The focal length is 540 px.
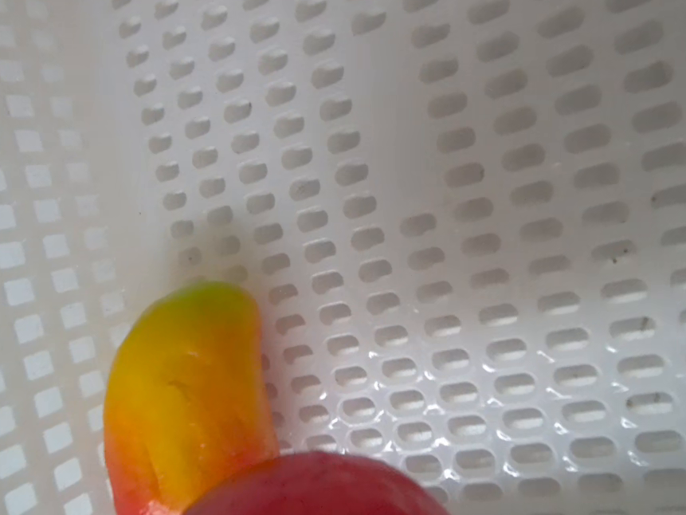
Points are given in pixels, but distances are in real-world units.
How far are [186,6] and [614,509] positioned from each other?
0.19 meters

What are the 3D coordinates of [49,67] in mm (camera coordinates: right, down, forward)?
(-96, -58, 170)

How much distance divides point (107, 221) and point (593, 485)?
0.550 ft

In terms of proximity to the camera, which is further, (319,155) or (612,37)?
(319,155)

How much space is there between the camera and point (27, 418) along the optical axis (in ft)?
0.48

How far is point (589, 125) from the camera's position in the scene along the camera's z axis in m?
0.14

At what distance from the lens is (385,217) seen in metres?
0.16

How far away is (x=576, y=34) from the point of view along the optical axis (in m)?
0.14

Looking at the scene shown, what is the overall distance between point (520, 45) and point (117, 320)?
0.479 ft

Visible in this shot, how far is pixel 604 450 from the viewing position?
0.15 metres

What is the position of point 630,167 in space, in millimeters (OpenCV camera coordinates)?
(73, -21, 141)

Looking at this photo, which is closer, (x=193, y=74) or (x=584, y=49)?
(x=584, y=49)

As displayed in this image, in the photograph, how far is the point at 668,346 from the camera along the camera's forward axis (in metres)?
0.14

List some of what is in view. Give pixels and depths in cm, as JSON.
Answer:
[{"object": "basket", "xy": [606, 121], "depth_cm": 14.1}]

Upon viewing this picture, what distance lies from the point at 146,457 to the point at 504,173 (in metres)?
0.12

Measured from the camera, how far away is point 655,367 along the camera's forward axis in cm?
14.6

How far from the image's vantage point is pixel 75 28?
178mm
